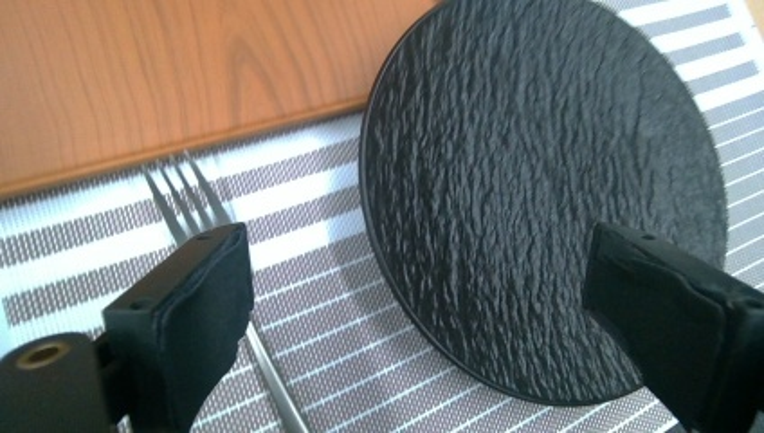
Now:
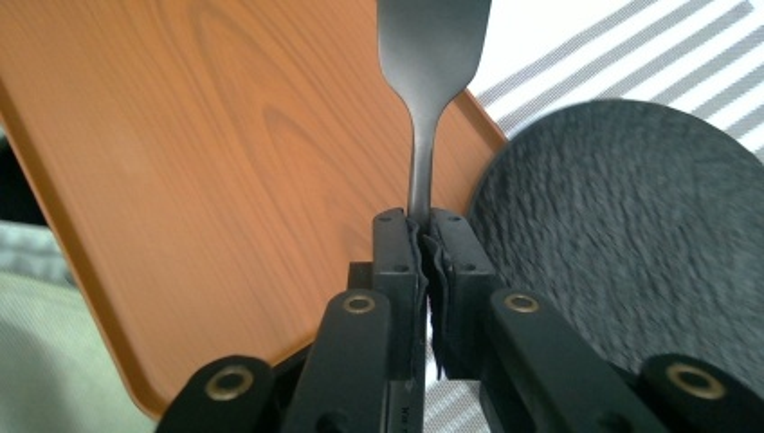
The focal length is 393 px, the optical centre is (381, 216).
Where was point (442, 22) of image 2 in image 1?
out of view
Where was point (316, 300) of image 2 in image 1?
[173, 114]
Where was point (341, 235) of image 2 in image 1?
[232, 50]
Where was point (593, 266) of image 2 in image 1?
[517, 169]
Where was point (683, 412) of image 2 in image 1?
on the gripper
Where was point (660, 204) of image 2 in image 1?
[598, 129]
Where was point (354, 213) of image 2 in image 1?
[256, 31]
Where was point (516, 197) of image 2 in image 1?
[454, 62]
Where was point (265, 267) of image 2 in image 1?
[114, 54]
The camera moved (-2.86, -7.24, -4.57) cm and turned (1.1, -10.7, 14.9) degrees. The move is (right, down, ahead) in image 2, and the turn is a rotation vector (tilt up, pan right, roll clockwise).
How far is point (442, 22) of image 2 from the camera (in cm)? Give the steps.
Same point in image 1: out of view, so can't triangulate
Depth ≈ 9.3 cm
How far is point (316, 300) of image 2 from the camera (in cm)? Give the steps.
Same point in image 1: (173, 114)
Lens distortion: small
With the camera's turn undone = (173, 114) rotated by (-1.1, 10.7, -14.9) degrees = (243, 173)
Parallax in y = 173 - 300 = -127 px
Pixels from centre = 173 - 216 = -43 px
Depth = (focal length × move down - pixels from centre × move ahead) / parallax = (393 × (-7.24) - (-43) × (-4.57)) / (-127) = (-2845.32 - 196.51) / (-127) = -3041.83 / (-127) = 24.0 cm
